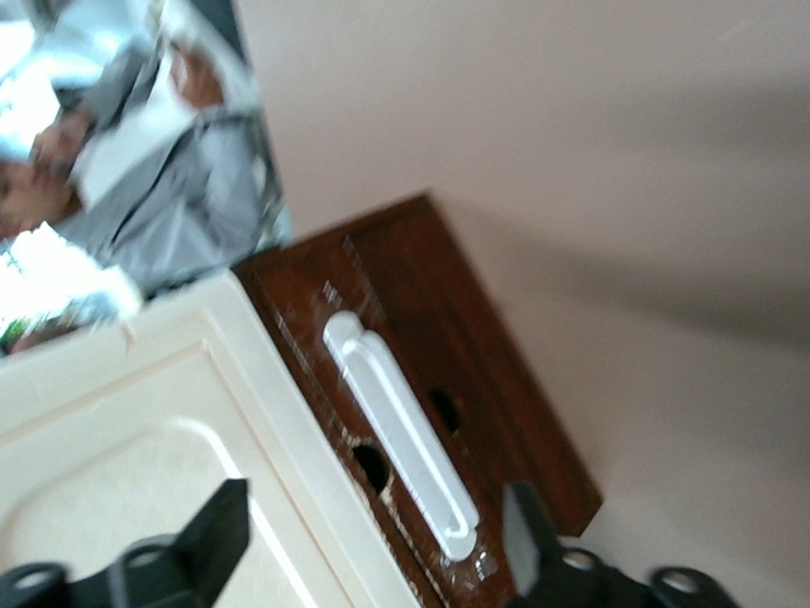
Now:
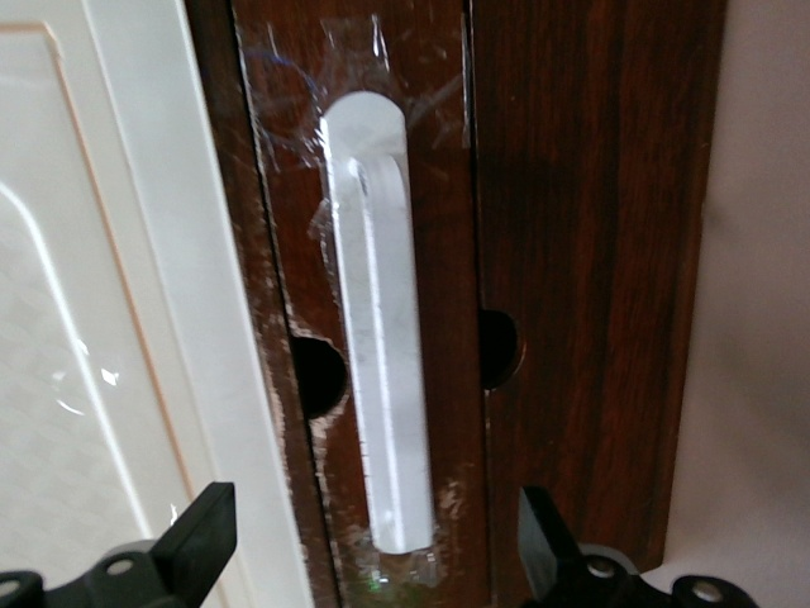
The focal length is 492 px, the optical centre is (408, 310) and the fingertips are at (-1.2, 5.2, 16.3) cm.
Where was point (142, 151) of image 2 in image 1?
[254, 380]
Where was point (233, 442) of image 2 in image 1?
[346, 527]
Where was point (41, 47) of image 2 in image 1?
[202, 357]
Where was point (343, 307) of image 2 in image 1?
[368, 417]
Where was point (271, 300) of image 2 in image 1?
[334, 431]
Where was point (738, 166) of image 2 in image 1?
[493, 278]
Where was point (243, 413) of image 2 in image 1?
[345, 505]
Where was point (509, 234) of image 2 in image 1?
[423, 348]
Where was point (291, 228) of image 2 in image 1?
[330, 389]
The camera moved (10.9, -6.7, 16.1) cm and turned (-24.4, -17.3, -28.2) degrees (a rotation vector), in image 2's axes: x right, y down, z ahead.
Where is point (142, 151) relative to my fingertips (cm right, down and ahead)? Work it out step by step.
Same point in image 1: (254, 380)
Lens distortion: small
Without the rotation = (254, 380) rotated by (24.4, 17.3, 28.2) degrees = (437, 128)
Shift in x = 437 − 142 = 295 px
Pixels from centre = 437 − 408 = 29 px
Depth = (focal length × move right − pixels from centre × move ahead) ÷ shift = (492 × 10.9 − 29 × 16.1) ÷ 295 = (5362.8 − 466.9) ÷ 295 = 4895.9 ÷ 295 = 16.6 cm
Right of the camera = (x − centre x) × depth ÷ focal length = (142 − 408) × 16.6 ÷ 492 = -9.0 cm
Down from the camera = (y − centre y) × depth ÷ focal length = (151 − 310) × 16.6 ÷ 492 = -5.4 cm
From the fingertips = (right, down, depth) − fingertips = (-9.0, -5.4, 16.6) − (-1.2, 5.2, 16.3) = (-7.8, -10.6, 0.3) cm
Between the fingers? no
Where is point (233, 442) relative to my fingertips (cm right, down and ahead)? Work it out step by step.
Same point in image 1: (346, 527)
Lens distortion: small
Without the rotation = (346, 527) rotated by (24.4, 17.3, 28.2) degrees = (453, 296)
Shift in x = 453 − 233 = 220 px
Pixels from centre = 453 − 408 = 45 px
Depth = (focal length × move right − pixels from centre × move ahead) ÷ shift = (492 × 10.9 − 45 × 16.1) ÷ 220 = (5362.8 − 724.5) ÷ 220 = 4638.3 ÷ 220 = 21.1 cm
Right of the camera = (x − centre x) × depth ÷ focal length = (233 − 408) × 21.1 ÷ 492 = -7.5 cm
Down from the camera = (y − centre y) × depth ÷ focal length = (442 − 310) × 21.1 ÷ 492 = 5.7 cm
From the fingertips = (right, down, depth) − fingertips = (-7.5, 5.7, 21.1) − (-1.2, 5.2, 16.3) = (-6.3, 0.5, 4.8) cm
Between the fingers? no
